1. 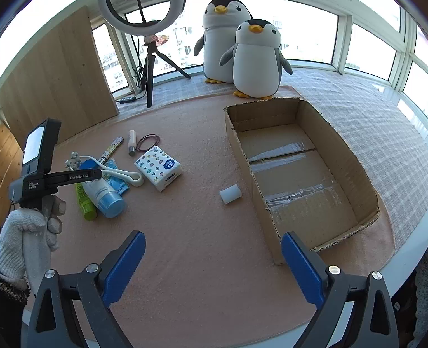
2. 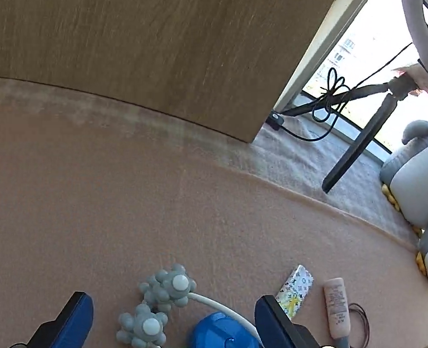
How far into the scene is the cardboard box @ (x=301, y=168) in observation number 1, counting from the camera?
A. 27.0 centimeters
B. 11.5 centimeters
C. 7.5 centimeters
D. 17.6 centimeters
A. 27.0 centimeters
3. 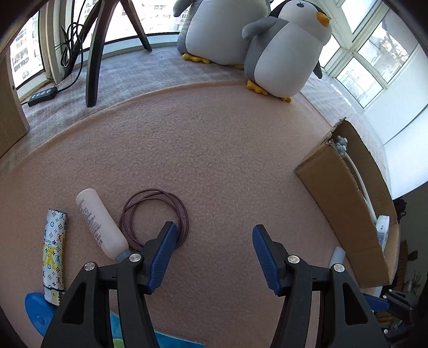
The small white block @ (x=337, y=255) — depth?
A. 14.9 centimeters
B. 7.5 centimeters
A. 14.9 centimeters
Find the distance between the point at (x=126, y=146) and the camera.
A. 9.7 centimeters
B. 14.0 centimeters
B. 14.0 centimeters
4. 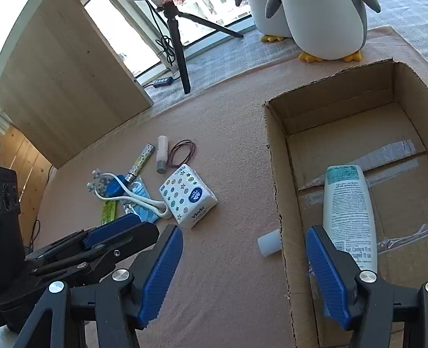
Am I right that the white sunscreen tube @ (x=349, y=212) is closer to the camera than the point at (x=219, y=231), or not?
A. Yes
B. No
A. Yes
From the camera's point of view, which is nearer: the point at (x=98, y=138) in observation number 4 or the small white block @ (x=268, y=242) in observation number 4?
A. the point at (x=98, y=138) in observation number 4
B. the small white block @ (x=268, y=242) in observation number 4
B. the small white block @ (x=268, y=242) in observation number 4
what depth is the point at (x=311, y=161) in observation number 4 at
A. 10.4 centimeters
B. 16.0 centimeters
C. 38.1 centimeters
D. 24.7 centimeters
D. 24.7 centimeters
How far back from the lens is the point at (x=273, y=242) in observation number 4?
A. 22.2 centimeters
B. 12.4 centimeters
A. 22.2 centimeters
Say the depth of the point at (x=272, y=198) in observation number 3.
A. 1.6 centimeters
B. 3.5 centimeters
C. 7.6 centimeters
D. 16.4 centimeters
D. 16.4 centimeters
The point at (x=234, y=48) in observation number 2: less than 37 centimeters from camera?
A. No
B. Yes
B. Yes
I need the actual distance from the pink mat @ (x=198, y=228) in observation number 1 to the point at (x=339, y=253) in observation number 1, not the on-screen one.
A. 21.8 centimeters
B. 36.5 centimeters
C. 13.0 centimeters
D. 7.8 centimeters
A. 21.8 centimeters
